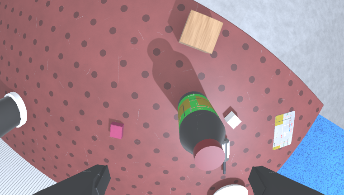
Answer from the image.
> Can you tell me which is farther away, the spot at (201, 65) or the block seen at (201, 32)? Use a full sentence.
Looking at the spot at (201, 65) and the block seen at (201, 32), the one further back is the spot at (201, 65).
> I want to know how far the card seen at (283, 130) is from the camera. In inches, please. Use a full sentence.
The card seen at (283, 130) sits 11.7 in from the camera.
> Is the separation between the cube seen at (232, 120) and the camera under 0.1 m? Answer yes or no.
no
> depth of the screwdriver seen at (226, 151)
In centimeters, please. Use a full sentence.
From the lens, the screwdriver seen at (226, 151) is about 28.9 cm away.
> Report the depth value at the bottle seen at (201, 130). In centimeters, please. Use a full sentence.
Looking through the camera, the bottle seen at (201, 130) is about 16.6 cm away.
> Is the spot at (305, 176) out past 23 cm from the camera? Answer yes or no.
yes
